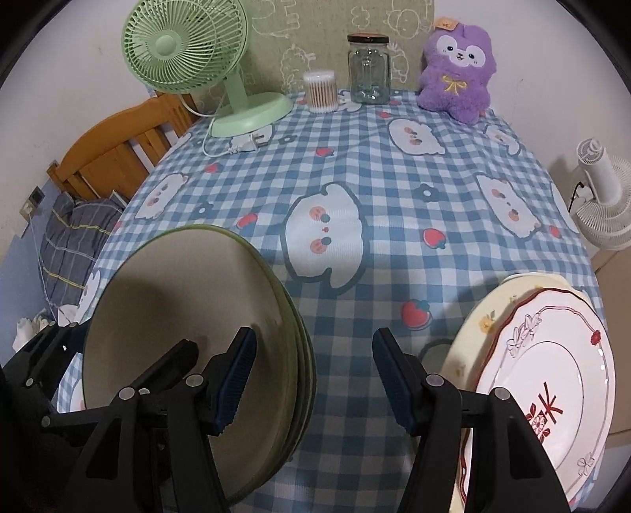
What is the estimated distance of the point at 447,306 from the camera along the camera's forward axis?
171 mm

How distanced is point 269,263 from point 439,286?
0.147 metres

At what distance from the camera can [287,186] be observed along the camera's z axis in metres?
0.263

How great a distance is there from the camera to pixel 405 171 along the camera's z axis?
0.256 m

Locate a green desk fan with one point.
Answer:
(189, 51)

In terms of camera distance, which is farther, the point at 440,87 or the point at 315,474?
the point at 440,87

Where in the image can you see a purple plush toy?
(458, 67)

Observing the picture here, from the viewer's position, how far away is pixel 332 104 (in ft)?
1.146

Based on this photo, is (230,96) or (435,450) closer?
(435,450)

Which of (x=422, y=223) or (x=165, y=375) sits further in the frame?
(x=422, y=223)

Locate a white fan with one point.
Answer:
(603, 197)

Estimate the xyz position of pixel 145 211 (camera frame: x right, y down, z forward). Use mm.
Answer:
(-253, -89, 293)

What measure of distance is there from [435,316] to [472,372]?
0.069 meters

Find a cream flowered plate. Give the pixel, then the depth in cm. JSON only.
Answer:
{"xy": [477, 320], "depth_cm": 11.9}

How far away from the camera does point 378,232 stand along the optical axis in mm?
215

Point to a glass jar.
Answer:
(369,69)

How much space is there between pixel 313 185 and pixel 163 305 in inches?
7.69

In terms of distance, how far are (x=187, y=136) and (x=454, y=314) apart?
549 mm

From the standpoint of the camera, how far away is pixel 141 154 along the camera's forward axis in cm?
57.1

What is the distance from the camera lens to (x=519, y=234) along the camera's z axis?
0.191 metres

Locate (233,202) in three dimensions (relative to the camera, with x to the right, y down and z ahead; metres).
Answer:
(-0.094, -0.080, 0.265)

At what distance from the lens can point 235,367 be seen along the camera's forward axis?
85 mm
